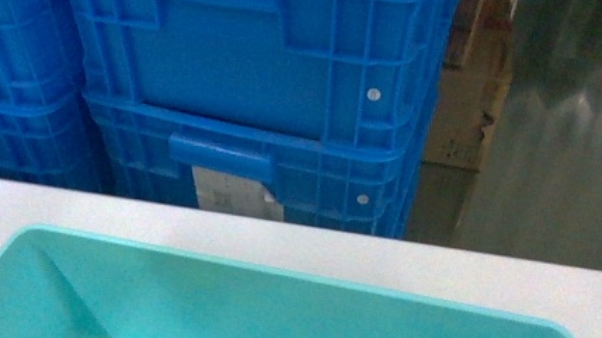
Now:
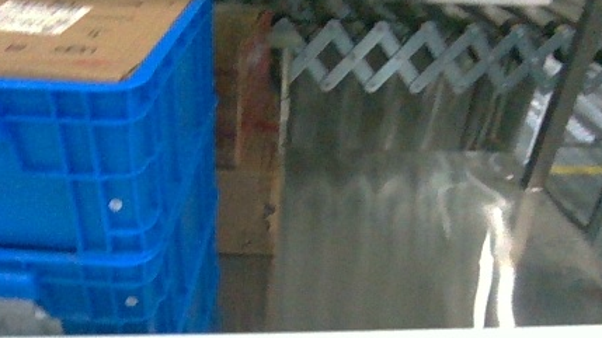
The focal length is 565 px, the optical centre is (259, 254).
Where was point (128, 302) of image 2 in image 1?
[359, 199]
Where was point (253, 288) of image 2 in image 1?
[450, 202]
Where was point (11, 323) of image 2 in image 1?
[235, 201]
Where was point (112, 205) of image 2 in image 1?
[370, 94]
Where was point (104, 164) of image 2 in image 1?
[374, 48]
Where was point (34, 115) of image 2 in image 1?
out of view
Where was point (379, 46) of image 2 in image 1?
out of view
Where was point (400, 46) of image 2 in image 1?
out of view
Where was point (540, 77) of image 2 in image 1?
out of view
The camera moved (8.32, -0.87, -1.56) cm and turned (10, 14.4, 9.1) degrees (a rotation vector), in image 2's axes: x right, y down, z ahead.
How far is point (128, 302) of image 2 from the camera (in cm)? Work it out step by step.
In image 1: (359, 199)
Lens distortion: small
Without the rotation = (359, 199) rotated by (-10, -14.4, -9.1) degrees = (214, 294)
Parallax in x = 214 − 128 = 86 px
Pixels from centre = 214 − 259 = -45 px
Depth = (focal length × move right − pixels from centre × move ahead) ÷ parallax = (565 × 8.32 − (-45) × (-1.56)) ÷ 86 = (4700.8 − 70.2) ÷ 86 = 4630.6 ÷ 86 = 53.8 cm
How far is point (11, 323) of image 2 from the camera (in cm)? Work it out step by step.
In image 1: (235, 201)
Lens distortion: small
Without the rotation = (235, 201) rotated by (-10, -14.4, -9.1) degrees = (88, 316)
Parallax in x = 88 − 11 = 77 px
Pixels from centre = 88 − 259 = -171 px
Depth = (focal length × move right − pixels from centre × move ahead) ÷ parallax = (565 × 8.32 − (-171) × (-1.56)) ÷ 77 = (4700.8 − 266.76) ÷ 77 = 4434.04 ÷ 77 = 57.6 cm
